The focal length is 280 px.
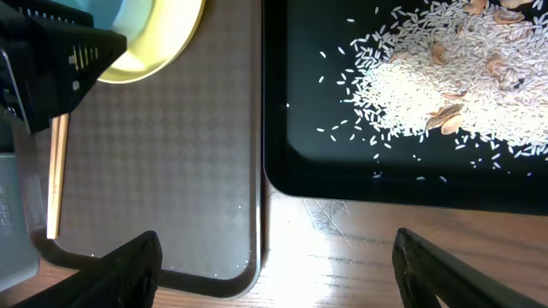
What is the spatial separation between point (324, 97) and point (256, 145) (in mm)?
74

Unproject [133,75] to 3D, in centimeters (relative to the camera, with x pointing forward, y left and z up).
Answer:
(27.3, 13.7, 7.6)

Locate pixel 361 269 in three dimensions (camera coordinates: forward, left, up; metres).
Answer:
(0.257, -0.084, -0.109)

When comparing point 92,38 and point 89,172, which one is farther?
point 89,172

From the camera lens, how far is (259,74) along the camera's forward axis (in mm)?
249

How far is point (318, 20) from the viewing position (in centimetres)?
23.1

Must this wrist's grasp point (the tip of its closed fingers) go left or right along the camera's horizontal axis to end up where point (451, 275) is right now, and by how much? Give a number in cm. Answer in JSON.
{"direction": "right", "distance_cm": 4.3}

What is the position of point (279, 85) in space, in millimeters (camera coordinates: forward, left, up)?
(245, -7, 59)

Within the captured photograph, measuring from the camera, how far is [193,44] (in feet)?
0.864

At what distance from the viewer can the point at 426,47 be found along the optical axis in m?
0.213

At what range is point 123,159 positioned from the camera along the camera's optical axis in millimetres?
303

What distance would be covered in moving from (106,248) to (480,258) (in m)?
0.386

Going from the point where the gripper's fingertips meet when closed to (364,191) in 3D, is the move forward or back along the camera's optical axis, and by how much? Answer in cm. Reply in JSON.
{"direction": "forward", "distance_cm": 13.5}

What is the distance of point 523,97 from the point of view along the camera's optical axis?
0.201m

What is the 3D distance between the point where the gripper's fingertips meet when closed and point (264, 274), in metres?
0.208

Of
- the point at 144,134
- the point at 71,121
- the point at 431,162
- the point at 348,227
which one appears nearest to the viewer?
the point at 431,162

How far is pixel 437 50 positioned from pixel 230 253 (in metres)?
0.260

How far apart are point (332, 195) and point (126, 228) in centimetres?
24.2

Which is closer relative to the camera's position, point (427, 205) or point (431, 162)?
point (427, 205)

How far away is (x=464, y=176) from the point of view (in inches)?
8.73

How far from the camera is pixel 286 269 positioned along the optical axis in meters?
0.276

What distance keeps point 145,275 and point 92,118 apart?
281 millimetres

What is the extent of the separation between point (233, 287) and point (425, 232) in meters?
0.193

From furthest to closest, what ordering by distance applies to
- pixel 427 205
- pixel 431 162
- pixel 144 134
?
pixel 144 134, pixel 431 162, pixel 427 205

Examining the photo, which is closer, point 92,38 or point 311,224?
point 92,38

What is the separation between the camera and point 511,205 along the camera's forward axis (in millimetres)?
190

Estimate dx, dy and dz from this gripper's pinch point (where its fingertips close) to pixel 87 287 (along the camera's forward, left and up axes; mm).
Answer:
(-34, 40, 5)
